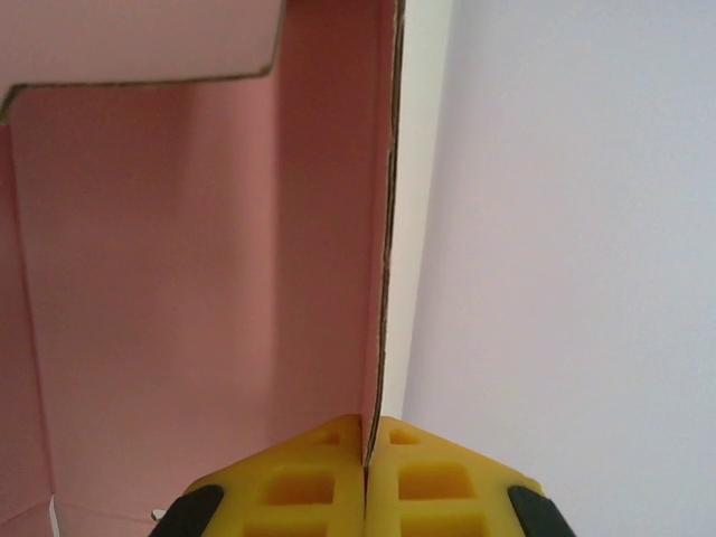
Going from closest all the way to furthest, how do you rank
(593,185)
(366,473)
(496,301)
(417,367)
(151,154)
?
(366,473) < (151,154) < (593,185) < (496,301) < (417,367)

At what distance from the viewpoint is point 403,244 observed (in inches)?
18.48

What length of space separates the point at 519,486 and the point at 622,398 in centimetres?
52.8

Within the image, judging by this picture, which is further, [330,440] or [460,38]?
[460,38]

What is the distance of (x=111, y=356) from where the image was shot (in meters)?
0.11

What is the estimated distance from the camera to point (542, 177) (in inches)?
18.86

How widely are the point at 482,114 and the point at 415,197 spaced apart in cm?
12.6

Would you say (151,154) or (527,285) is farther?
(527,285)

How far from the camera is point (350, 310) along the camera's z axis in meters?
0.10

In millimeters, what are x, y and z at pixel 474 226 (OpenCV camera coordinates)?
(138, -50, 528)

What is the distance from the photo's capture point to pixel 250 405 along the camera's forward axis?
113 millimetres

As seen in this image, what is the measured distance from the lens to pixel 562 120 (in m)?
0.46

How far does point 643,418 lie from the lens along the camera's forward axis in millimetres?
491

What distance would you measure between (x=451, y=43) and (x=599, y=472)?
533mm

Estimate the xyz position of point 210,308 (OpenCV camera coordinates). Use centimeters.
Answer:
(-3.7, 1.0, 10.9)

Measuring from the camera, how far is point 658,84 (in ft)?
1.34

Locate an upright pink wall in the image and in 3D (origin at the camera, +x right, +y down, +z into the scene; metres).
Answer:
(168,292), at (-0.047, 0.006, 0.108)
